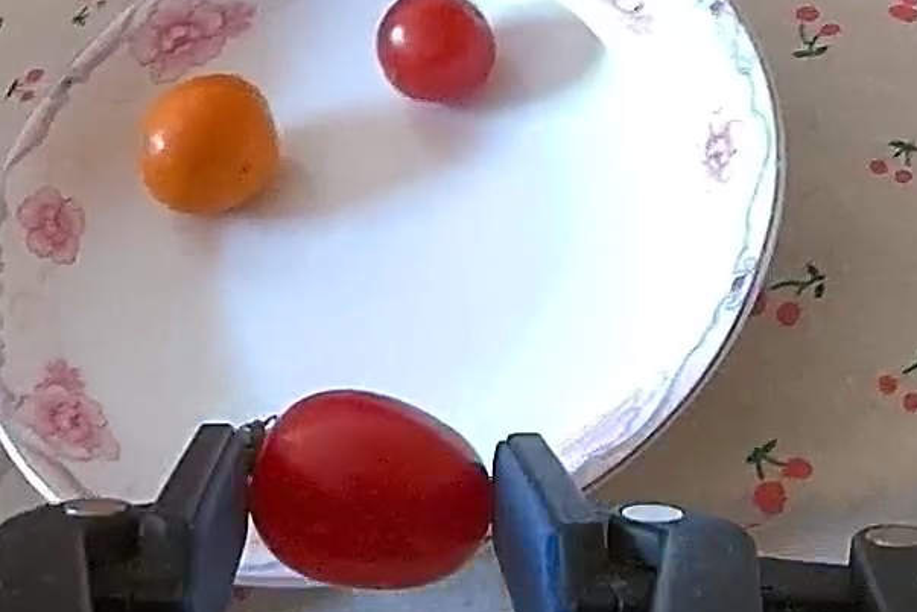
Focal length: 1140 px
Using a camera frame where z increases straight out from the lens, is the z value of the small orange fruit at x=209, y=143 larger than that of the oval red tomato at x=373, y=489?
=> yes
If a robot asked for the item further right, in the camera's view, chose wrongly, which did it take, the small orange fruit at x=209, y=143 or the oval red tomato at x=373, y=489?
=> the small orange fruit
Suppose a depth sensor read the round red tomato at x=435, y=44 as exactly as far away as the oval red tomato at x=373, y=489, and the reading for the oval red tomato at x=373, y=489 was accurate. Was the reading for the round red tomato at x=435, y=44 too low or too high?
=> too low
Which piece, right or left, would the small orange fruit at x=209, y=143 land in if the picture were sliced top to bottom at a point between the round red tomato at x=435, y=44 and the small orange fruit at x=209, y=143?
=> left
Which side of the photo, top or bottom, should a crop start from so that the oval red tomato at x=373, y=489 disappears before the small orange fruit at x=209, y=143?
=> bottom
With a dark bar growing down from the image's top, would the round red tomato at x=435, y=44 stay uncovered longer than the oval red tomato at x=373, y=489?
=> no
